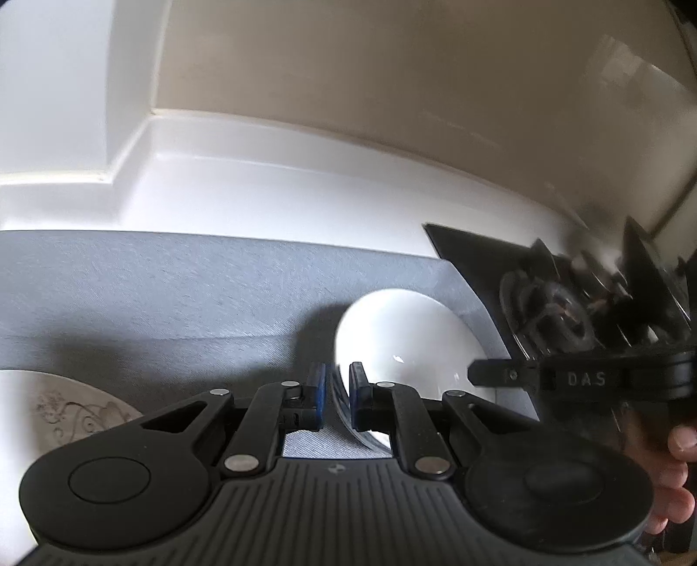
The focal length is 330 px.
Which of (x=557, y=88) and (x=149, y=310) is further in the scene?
(x=557, y=88)

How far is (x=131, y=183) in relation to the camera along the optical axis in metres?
0.259

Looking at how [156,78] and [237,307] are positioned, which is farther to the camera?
[156,78]

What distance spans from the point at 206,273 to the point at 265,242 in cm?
6.4

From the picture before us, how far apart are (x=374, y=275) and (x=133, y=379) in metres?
0.223

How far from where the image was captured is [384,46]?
11.79 inches

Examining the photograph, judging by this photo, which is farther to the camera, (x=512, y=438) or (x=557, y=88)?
(x=557, y=88)

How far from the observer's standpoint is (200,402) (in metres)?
0.083

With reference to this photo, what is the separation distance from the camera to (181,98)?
0.956 ft

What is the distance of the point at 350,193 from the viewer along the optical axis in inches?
15.84

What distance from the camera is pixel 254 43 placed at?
265mm

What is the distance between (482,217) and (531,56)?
29.5cm

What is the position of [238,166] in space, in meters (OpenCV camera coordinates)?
(-0.133, -0.155, 0.357)

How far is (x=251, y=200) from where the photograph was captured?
0.324 metres

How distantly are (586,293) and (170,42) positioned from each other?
790 millimetres

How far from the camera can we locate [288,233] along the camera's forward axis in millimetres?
310

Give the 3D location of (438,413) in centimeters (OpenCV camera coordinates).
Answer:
(2.8, 3.7, 9.0)

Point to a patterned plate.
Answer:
(65, 414)
